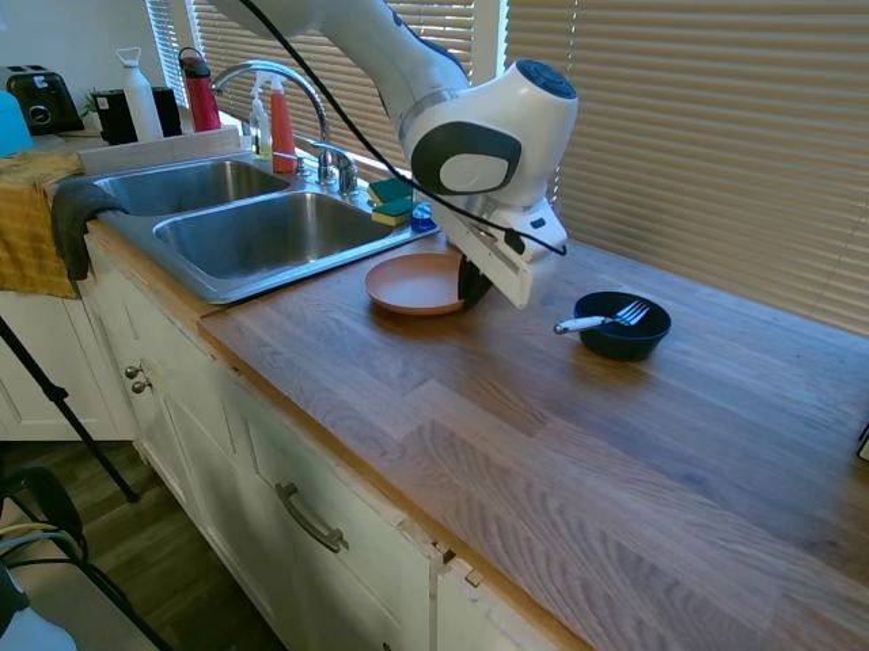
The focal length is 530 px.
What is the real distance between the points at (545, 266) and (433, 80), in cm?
22.9
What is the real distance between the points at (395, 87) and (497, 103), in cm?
11.7
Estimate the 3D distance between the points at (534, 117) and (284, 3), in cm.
24.2
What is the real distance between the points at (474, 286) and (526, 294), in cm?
10.9
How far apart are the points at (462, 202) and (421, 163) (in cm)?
16.5
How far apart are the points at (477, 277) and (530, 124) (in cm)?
23.7
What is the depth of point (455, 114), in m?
0.484
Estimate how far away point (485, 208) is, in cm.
59.0
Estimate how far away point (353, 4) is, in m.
0.469
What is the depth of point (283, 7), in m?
0.357
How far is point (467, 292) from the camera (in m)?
0.736
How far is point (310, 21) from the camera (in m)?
0.388
